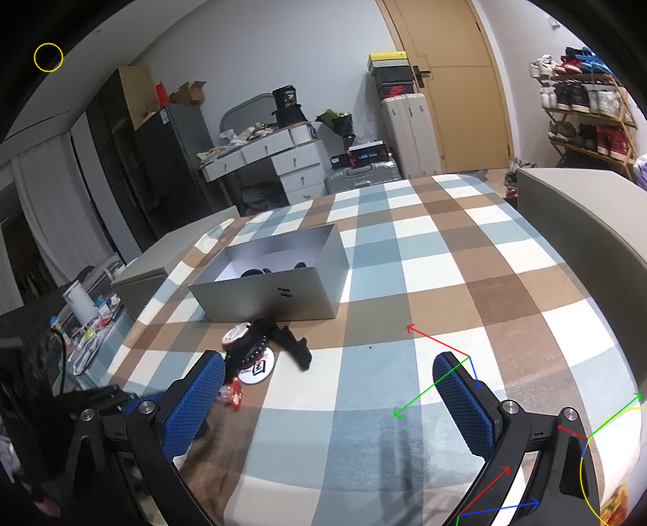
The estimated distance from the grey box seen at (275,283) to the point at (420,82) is 87.3 inches.
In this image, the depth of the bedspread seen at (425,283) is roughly 10.0 inches.
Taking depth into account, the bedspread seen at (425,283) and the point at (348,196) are 15.7 inches apart.
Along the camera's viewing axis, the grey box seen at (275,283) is 9.5 inches out.
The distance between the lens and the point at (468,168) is 73.3 inches.
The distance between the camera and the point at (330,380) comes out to 7.6 inches.
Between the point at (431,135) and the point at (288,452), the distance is 69.9 inches.
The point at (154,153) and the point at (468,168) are 111.7 inches apart.
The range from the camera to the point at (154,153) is 62.3 inches.
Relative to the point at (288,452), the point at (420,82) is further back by 52.7 inches.
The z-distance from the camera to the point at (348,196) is 23.2 inches.
